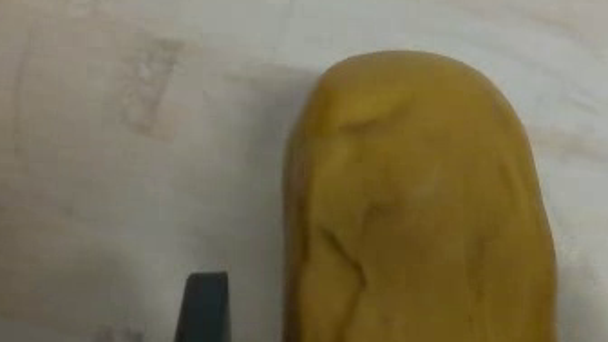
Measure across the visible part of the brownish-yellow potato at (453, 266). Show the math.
Actual size ≈ 4.6 cm
Endpoints: (285, 266), (556, 266)
Size in the image = 556 - 285 = 271 px
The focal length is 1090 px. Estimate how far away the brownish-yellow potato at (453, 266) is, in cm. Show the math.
Distance = focal length · actual size / size in the image = 1090 · 4.6 / 271 = 18.5 cm
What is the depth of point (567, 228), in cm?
23.8
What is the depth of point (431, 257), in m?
0.18
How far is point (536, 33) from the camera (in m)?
0.25
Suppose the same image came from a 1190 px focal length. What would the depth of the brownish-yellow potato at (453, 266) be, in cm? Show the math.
Distance = focal length · actual size / size in the image = 1190 · 4.6 / 271 = 20.2 cm
